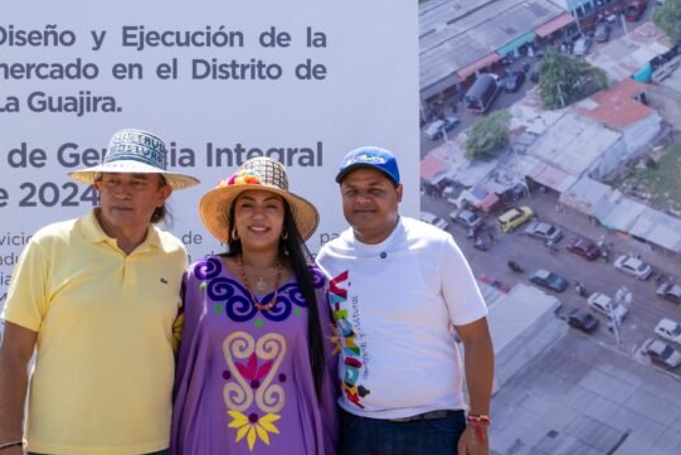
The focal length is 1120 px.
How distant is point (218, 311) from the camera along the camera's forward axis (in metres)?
2.82

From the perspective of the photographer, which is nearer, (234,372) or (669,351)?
(234,372)

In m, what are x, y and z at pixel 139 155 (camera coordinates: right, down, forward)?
(-0.50, -0.18, 2.85)

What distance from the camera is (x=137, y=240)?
2865 millimetres

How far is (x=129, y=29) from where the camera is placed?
182 inches

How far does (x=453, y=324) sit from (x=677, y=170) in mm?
2088

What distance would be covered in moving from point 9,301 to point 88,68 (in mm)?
2031

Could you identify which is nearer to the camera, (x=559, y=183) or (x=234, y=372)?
(x=234, y=372)

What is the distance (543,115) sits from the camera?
4730mm

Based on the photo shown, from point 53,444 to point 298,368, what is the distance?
0.62 m

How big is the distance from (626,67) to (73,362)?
2889mm

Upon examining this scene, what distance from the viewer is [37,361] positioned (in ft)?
9.35

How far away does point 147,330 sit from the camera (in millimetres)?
2793

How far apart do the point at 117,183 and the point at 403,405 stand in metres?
0.91

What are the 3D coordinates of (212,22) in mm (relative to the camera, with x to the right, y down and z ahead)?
(-525, -842, 4620)

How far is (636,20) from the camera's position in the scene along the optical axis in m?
4.76

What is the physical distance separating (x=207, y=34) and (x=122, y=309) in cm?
210

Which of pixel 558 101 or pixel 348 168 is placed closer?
pixel 348 168

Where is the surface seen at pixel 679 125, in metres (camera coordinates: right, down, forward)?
(1.43, -0.43, 4.67)

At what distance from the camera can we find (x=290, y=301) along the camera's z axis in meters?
2.84

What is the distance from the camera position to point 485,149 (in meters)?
4.66
